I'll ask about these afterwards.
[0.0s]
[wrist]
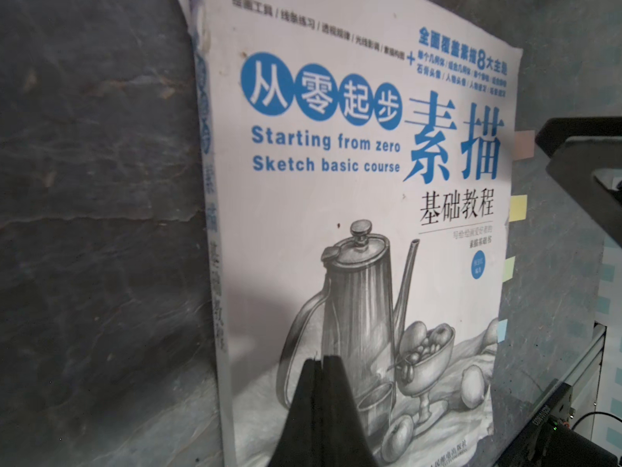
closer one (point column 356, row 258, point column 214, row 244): point column 214, row 244
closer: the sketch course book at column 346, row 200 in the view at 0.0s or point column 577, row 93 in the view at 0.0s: the sketch course book at column 346, row 200 in the view at 0.0s
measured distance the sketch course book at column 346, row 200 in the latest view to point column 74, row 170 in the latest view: 9.2 cm
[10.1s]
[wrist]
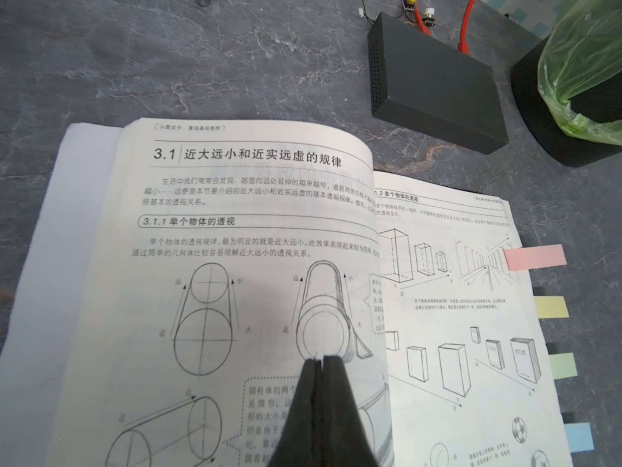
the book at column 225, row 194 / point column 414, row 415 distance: 17.7 cm
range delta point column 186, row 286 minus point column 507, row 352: -6.8 cm
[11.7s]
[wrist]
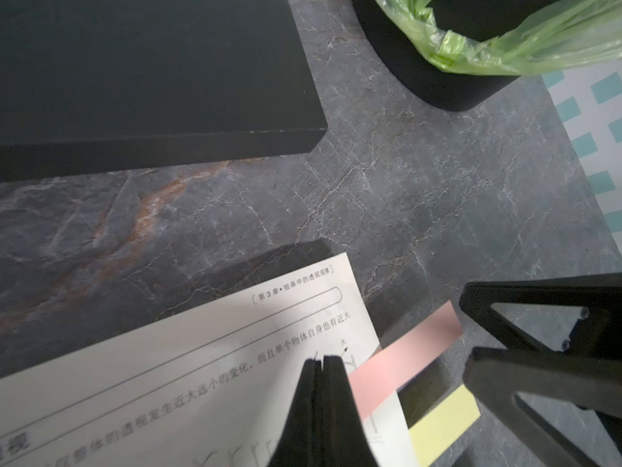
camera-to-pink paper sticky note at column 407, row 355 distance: 13.8 cm
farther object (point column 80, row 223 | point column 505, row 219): point column 505, row 219
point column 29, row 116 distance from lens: 8.8 cm
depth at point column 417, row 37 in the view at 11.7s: 17.1 cm
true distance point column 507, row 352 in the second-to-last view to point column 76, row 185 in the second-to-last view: 32.0 cm
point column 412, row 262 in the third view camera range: 17.6 cm
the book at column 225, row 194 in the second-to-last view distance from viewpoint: 15.7 cm
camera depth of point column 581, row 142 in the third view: 39.9 cm
